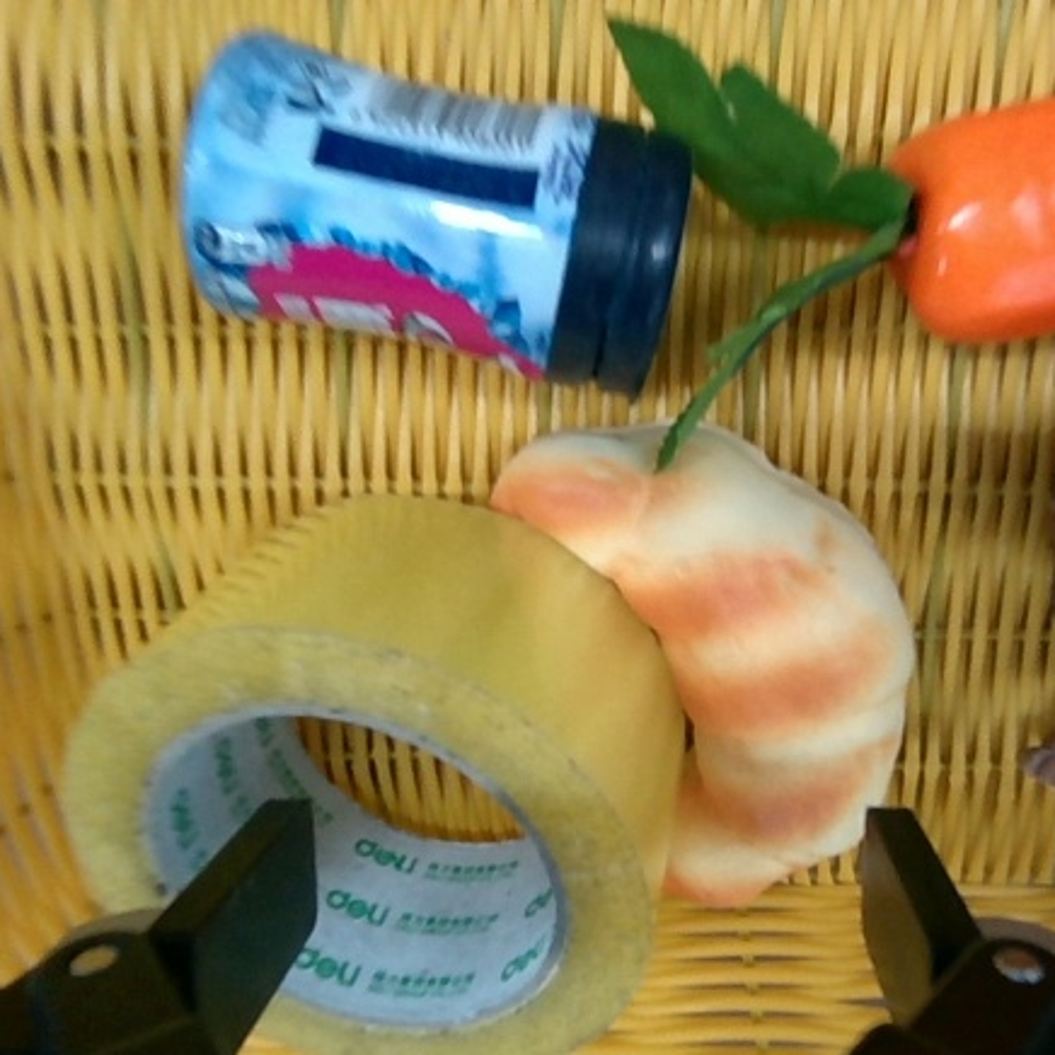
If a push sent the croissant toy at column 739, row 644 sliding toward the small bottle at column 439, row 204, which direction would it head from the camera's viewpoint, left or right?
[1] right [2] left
[2] left
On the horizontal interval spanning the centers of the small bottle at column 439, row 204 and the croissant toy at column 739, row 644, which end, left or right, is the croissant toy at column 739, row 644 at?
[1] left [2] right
[2] right
